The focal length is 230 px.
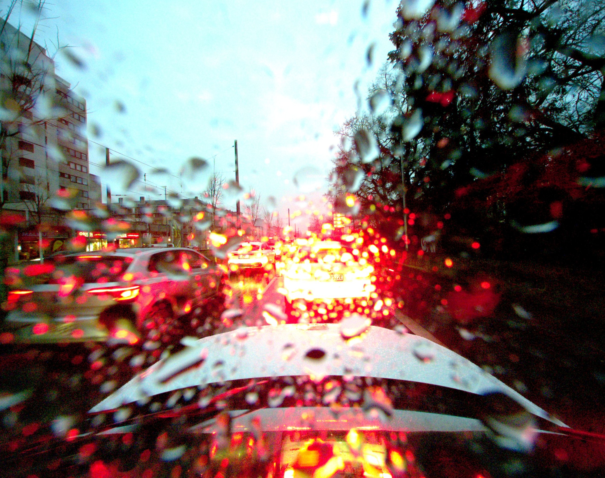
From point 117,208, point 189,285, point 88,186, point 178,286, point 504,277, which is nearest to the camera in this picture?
point 178,286

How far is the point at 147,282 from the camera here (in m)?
3.21

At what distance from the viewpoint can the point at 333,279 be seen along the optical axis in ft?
14.1

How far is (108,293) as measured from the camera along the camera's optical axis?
2.79 m

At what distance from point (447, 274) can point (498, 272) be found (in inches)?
82.6

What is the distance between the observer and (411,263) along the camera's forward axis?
401 inches

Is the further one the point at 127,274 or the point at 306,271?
the point at 306,271

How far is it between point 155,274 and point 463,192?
8687mm

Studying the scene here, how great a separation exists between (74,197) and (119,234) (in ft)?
52.9

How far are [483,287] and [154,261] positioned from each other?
751cm

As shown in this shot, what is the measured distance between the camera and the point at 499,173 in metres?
6.35

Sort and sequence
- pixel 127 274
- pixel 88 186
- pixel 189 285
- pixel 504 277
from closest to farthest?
pixel 127 274
pixel 189 285
pixel 504 277
pixel 88 186

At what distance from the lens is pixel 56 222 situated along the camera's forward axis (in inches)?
1292

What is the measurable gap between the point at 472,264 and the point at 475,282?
484 millimetres

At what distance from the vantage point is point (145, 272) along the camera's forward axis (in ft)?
10.8

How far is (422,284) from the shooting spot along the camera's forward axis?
7.29 m

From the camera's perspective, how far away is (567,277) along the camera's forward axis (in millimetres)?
4030

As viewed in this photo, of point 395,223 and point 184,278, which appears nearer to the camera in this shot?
point 184,278

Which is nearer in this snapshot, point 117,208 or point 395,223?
point 395,223

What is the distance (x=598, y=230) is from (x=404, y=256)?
5.99 m

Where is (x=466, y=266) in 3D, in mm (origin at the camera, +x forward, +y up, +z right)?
(6618, -823, 4683)

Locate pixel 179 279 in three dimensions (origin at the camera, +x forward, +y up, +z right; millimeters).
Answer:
(3899, -711, -2198)

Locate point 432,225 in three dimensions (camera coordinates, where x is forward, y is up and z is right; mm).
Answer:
(14083, 745, 7808)
